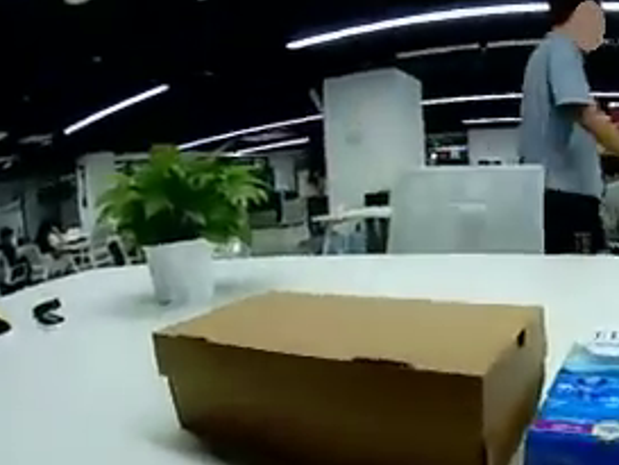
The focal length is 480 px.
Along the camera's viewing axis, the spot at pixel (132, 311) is 3 ft out.
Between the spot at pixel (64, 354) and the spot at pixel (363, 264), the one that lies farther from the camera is the spot at pixel (363, 264).
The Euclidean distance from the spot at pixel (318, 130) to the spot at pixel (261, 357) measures 19 ft.
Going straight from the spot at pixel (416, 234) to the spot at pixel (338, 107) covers 15 ft.
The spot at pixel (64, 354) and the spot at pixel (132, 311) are 1 ft apart.
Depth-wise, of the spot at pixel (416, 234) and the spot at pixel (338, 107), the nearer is the spot at pixel (416, 234).
